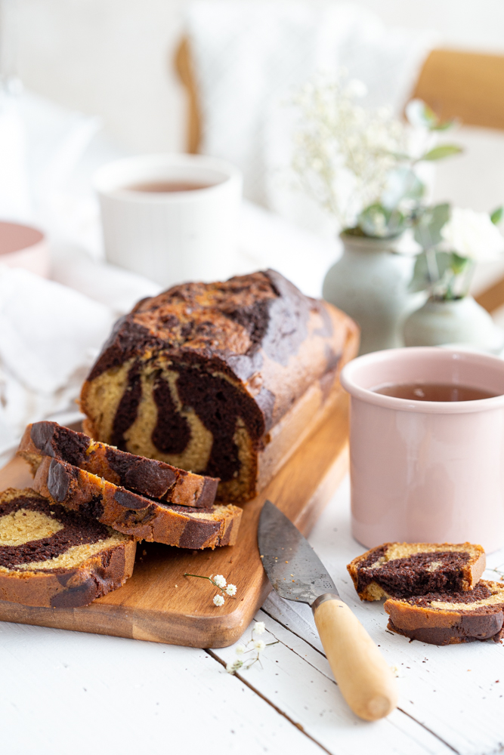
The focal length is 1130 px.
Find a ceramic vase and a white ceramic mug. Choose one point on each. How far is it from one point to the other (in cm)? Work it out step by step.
Ceramic vase: pixel (372, 289), depth ≈ 71.9 cm
White ceramic mug: pixel (170, 217), depth ≈ 73.7 cm
Gap across the image ≈ 13.9 cm
Depth gap = 73.7 - 71.9 = 1.8 cm
Straight-line distance = √(gap across the image² + depth gap²) = √(13.9² + 1.8²) = 14.0 cm
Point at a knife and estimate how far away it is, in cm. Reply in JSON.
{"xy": [327, 615], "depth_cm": 49.1}
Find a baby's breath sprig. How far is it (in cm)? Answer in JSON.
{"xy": [219, 585], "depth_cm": 52.9}
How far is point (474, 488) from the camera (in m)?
0.55
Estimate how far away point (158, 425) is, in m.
0.63
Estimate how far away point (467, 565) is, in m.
0.52
